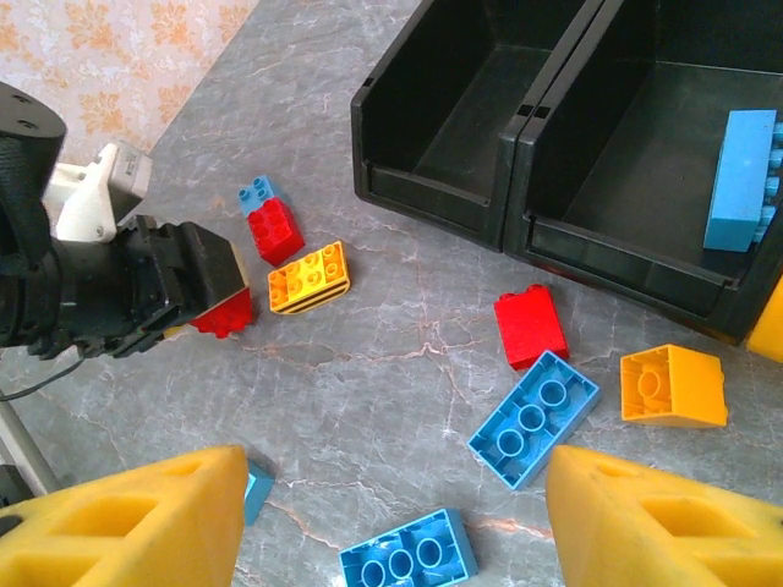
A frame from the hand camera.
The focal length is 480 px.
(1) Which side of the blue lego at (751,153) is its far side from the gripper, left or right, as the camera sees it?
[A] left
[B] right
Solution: [B] right
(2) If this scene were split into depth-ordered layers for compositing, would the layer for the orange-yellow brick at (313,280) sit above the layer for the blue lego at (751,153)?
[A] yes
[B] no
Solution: [B] no
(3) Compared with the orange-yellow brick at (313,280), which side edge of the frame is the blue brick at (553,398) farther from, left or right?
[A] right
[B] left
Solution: [B] left
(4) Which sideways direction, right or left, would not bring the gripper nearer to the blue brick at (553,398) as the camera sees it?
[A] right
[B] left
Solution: [B] left
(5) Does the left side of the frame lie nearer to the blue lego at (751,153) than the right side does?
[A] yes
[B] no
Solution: [B] no
